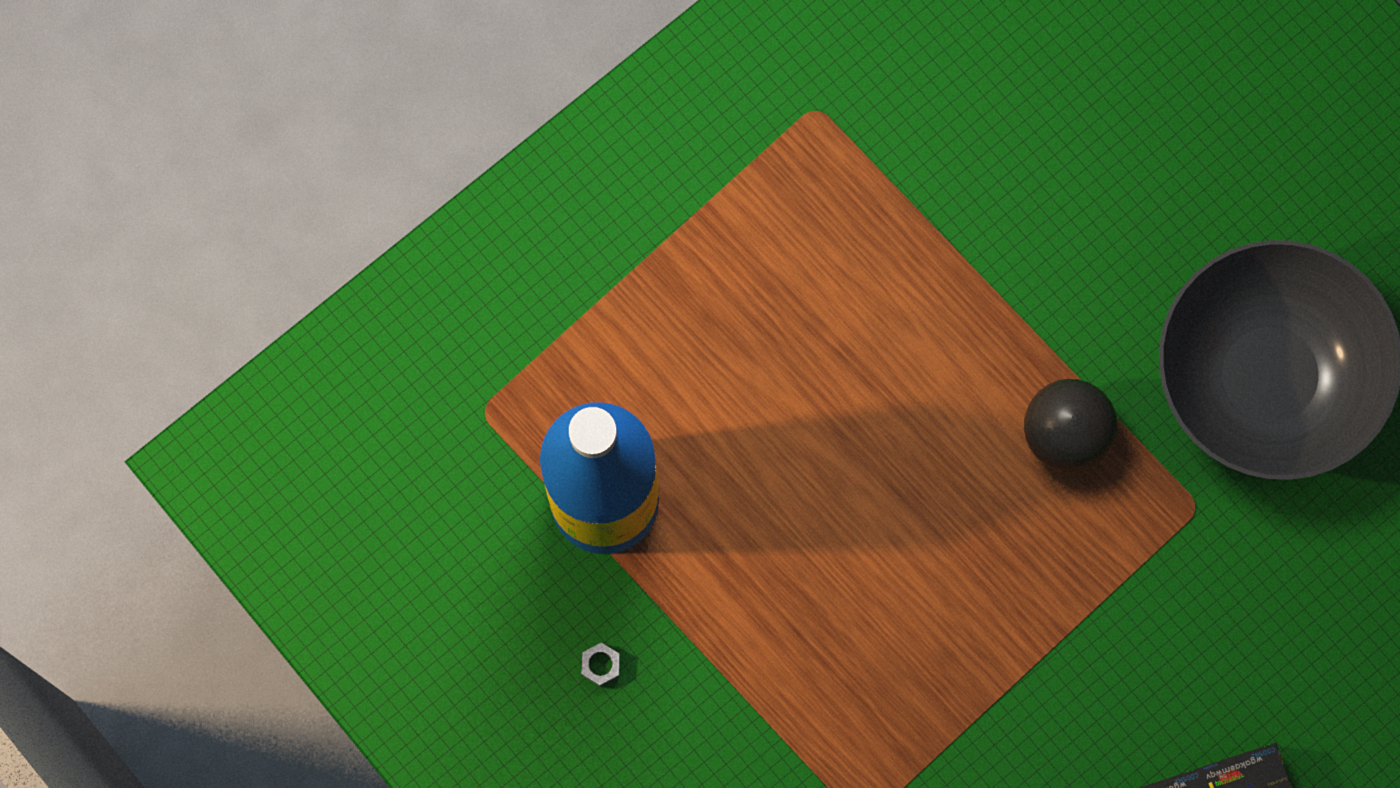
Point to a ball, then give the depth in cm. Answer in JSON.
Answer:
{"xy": [1070, 425], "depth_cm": 308.8}

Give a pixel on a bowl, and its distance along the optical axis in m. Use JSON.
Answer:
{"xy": [1280, 359], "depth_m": 3.157}

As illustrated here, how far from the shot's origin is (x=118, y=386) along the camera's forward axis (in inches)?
152.30

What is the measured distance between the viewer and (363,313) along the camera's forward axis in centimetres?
317.1

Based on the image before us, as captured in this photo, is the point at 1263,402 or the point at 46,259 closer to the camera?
the point at 1263,402

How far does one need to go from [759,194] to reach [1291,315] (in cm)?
38.5

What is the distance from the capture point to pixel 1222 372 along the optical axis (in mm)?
3156

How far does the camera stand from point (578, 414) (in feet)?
9.35

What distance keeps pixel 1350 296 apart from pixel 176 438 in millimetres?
828

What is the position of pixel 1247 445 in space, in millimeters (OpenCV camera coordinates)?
(383, 36, 3136)

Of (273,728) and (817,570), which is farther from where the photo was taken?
(273,728)

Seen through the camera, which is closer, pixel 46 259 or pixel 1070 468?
pixel 1070 468

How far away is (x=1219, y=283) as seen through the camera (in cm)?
313.6

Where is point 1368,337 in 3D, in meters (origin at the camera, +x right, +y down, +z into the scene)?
(0.467, -0.039, 3.131)

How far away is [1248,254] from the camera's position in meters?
3.12

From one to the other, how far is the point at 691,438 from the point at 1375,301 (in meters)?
0.49

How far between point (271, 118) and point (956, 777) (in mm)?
1092

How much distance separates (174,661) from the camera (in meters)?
3.83

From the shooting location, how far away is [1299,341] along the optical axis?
3160 millimetres
